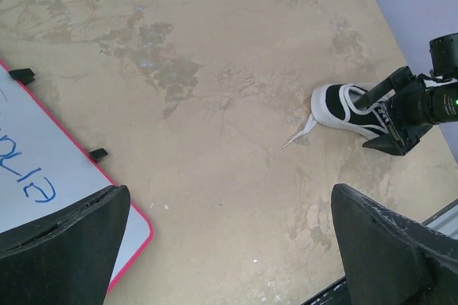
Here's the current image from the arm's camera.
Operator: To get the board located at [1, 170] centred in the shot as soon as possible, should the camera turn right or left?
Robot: left
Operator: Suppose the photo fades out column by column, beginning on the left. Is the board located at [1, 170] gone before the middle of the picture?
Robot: yes
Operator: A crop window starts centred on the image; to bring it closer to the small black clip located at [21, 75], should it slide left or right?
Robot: left
